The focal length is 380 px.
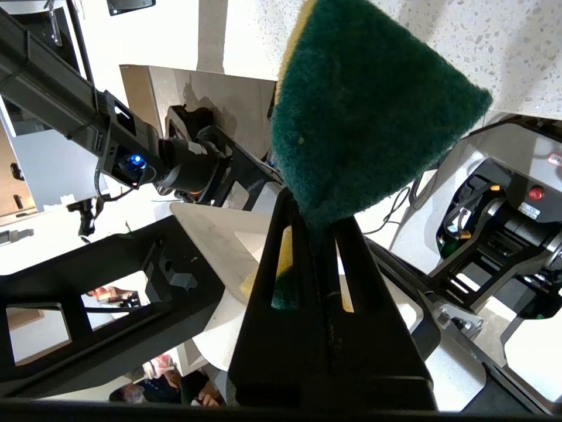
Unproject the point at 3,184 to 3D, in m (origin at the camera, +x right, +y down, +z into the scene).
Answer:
(-2.211, -0.212, 2.918)

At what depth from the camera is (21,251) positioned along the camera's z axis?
3.128 m

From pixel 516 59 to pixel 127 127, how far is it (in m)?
0.464

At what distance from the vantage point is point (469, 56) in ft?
0.845

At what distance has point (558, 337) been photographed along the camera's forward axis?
2.850 ft

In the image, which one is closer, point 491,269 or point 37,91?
point 37,91

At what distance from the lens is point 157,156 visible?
562 millimetres

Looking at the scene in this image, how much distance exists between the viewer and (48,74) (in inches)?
16.11

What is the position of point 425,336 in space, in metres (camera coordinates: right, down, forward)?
(0.148, 0.129, 0.389)

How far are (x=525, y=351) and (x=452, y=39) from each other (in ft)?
3.152

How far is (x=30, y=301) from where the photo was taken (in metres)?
0.263

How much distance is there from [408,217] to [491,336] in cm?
39.1

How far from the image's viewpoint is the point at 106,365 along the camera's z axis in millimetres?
227

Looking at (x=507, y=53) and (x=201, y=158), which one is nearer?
(x=507, y=53)

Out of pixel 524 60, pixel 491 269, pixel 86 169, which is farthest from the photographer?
pixel 86 169

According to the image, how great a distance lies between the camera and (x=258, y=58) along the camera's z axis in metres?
0.437

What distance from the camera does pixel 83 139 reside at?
0.485m

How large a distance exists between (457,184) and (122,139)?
819 mm

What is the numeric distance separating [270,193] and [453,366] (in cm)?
32.4

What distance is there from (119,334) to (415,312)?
0.301 metres

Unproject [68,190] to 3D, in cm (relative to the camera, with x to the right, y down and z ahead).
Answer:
(-99.2, -9.4, 172.1)

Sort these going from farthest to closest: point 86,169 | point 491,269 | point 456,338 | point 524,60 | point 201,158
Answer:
point 86,169, point 491,269, point 201,158, point 456,338, point 524,60
